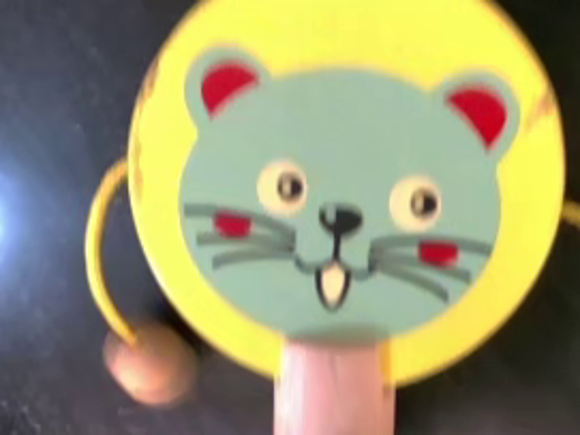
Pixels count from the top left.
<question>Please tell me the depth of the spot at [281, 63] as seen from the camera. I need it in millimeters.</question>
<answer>The spot at [281, 63] is at a depth of 85 millimeters.</answer>
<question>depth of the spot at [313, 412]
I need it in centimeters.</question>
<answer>Measured from the camera, the spot at [313, 412] is 8.5 centimeters away.</answer>
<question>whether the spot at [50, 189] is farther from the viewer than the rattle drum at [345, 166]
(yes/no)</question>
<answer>Yes.</answer>
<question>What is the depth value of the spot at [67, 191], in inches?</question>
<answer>The spot at [67, 191] sits 5.0 inches from the camera.</answer>
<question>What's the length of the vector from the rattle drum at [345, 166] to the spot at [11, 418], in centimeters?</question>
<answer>The estimated distance from the spot at [11, 418] to the rattle drum at [345, 166] is 9.9 centimeters.</answer>
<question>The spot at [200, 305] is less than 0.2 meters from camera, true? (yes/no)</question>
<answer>Yes.</answer>
